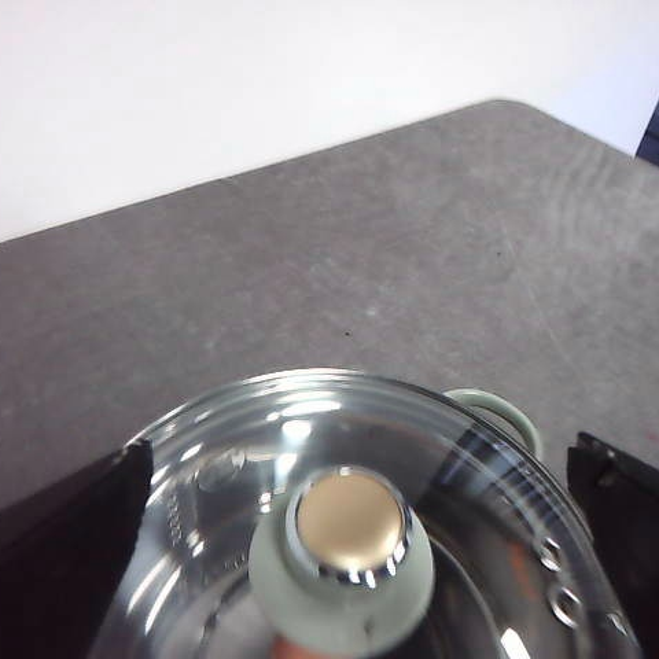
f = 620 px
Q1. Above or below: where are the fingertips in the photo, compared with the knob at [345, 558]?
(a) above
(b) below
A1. a

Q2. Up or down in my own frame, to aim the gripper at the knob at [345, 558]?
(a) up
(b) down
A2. b

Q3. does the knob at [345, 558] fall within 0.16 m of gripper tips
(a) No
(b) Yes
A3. b

